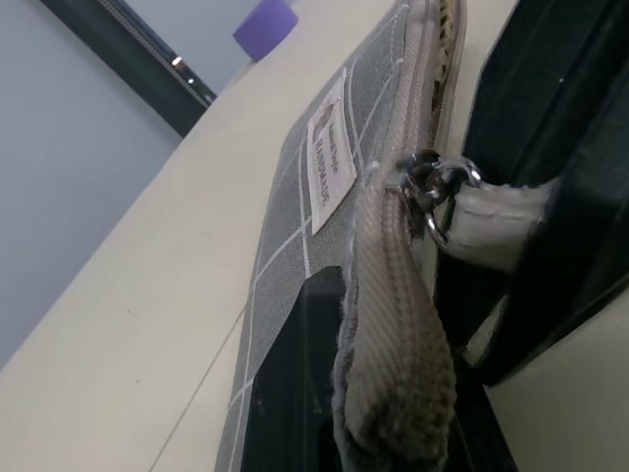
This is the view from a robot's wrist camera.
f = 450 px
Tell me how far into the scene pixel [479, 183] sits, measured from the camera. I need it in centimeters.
About 6.3 centimeters
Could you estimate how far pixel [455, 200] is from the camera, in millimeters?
About 64 millimeters
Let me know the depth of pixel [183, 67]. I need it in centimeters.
About 84.2 centimeters
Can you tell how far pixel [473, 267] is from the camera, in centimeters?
About 6.5 centimeters
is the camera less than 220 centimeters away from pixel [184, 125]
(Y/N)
Y
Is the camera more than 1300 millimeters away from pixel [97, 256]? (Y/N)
N
